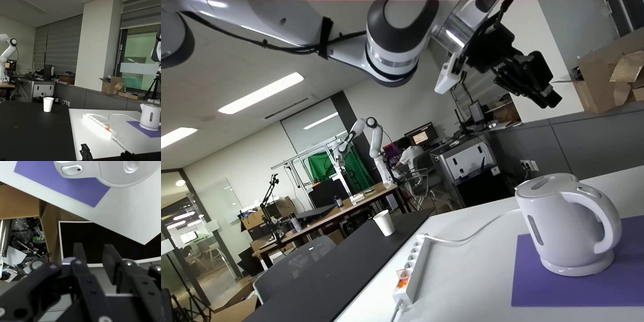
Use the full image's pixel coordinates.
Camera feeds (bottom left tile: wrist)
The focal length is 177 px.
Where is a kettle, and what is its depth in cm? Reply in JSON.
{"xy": [116, 166], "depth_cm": 27.4}
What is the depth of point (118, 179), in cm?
29.2
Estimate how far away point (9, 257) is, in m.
1.065
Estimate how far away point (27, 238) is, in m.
1.107
